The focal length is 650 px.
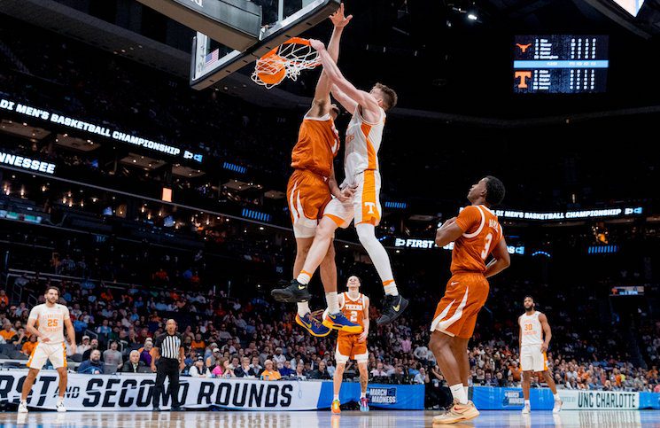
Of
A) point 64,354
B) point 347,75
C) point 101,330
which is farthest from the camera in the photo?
point 347,75

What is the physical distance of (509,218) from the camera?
3691 cm

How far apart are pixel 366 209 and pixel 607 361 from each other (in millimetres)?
29150

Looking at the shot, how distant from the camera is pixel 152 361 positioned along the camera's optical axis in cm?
1355

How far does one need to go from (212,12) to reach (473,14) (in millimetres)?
21801

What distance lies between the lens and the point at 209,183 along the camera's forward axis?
33.7 meters

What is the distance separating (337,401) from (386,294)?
17.9 feet

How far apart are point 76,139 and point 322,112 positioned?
88.7 feet

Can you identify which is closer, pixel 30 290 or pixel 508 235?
pixel 30 290

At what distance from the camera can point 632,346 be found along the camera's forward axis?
33.9m

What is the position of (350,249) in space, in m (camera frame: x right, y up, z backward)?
(1.20, -2.09, -38.41)

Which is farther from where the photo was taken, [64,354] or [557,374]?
[557,374]

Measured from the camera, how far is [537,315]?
12812 mm

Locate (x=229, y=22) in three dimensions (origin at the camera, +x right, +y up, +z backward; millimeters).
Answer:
(-935, 1788, -6070)

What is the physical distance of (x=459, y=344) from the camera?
6430 millimetres

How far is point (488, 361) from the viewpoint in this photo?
21734 millimetres

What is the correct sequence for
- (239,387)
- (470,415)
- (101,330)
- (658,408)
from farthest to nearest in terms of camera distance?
(658,408)
(101,330)
(239,387)
(470,415)

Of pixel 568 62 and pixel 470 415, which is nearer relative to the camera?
pixel 470 415

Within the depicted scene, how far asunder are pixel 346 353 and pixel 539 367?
393 centimetres

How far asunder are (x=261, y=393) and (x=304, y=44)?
844 cm

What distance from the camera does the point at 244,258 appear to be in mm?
29891

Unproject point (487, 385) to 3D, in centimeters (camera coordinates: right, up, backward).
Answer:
(444, -484, -1830)

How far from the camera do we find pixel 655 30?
29969 millimetres
